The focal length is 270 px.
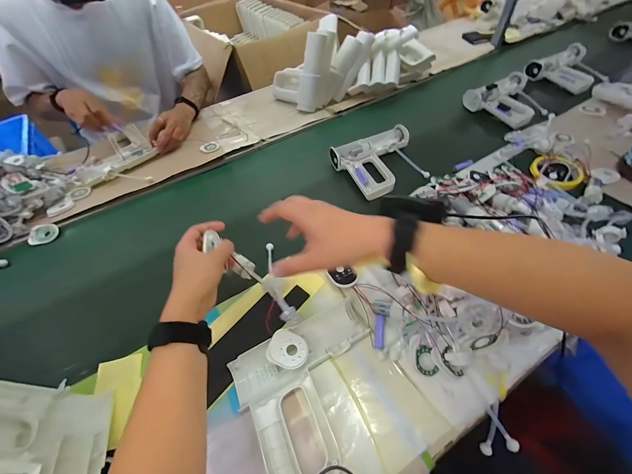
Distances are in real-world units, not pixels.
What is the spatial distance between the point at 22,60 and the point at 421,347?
1204 millimetres

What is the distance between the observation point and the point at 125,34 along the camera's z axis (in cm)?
81.6

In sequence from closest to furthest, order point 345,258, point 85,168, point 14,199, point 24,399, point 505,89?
point 345,258
point 24,399
point 14,199
point 85,168
point 505,89

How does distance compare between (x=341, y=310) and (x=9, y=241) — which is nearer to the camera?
(x=341, y=310)

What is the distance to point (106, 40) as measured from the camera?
0.801 metres

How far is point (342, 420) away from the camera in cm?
36.1

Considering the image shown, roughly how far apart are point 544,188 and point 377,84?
57.8 cm

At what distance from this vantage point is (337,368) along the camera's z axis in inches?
15.93

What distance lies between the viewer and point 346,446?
344 millimetres

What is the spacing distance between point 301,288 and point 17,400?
0.374 meters

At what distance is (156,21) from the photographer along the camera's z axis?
841 millimetres

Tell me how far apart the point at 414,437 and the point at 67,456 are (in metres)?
0.411

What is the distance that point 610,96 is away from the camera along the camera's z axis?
79.4 centimetres

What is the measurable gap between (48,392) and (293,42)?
3.807 feet

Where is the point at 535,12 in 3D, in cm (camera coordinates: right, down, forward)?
(120.9, -124.0, 151.2)

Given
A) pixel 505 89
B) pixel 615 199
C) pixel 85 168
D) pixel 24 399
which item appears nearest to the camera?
pixel 24 399

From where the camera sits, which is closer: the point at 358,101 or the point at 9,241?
the point at 9,241

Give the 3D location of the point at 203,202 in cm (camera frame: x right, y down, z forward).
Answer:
(-28.1, -8.6, 68.1)

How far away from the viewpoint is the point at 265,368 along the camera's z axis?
16.02 inches

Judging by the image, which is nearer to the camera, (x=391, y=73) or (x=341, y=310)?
(x=341, y=310)

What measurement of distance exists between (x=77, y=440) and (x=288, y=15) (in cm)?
162.5

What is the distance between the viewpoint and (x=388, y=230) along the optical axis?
0.240 metres

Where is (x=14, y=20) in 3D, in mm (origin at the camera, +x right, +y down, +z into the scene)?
(-769, -553, 698)
